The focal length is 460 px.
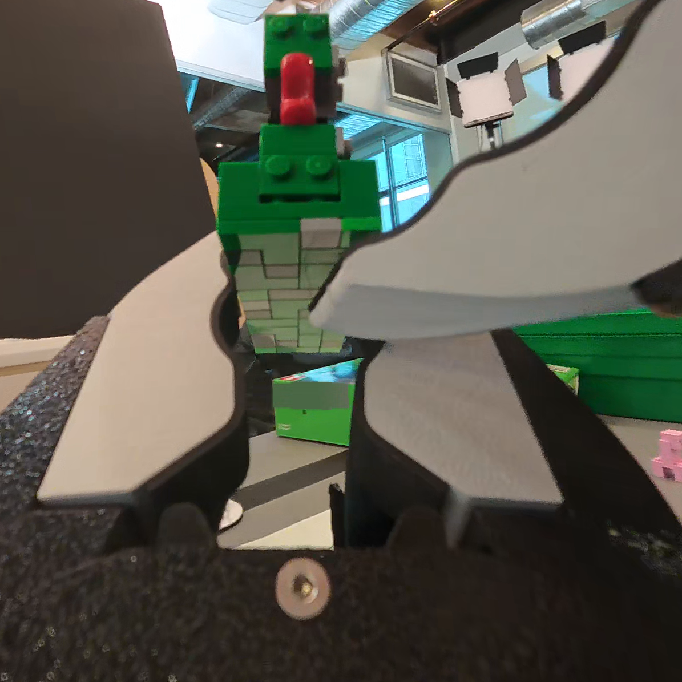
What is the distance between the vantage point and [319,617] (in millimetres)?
53

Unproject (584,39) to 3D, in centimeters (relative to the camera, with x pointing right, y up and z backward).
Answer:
(103.3, 129.6, -188.3)

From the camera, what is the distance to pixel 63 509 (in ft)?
0.20

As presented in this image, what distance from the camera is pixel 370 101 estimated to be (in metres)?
3.69

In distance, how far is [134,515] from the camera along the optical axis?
2.54 inches

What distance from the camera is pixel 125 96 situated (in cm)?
45.2

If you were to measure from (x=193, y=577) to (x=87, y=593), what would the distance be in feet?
0.04

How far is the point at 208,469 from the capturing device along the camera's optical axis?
0.07 meters

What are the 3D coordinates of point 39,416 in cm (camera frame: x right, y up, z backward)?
(-4.8, -1.2, -7.1)

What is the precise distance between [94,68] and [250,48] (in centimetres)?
300.9

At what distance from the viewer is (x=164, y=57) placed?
1.644ft

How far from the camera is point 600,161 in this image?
2.15 inches

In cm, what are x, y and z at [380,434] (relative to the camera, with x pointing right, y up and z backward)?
(0.6, -1.3, -7.5)

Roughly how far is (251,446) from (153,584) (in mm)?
585

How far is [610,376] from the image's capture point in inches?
24.45
